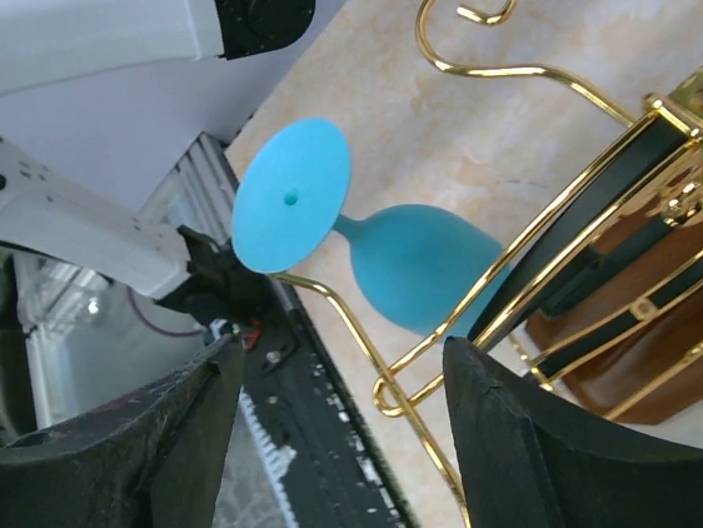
Identify the one closer to the camera: the surface at 174,189 or the surface at 319,476. Answer: the surface at 319,476
The surface at 144,179 — depth in cm? Answer: 79.5 centimeters
If I'm looking through this camera, how far away is the surface at 274,230 in cm? Answer: 22.5 centimeters
Looking at this photo, what's the depth of the surface at 500,345 in cm? Answer: 43.6 centimeters
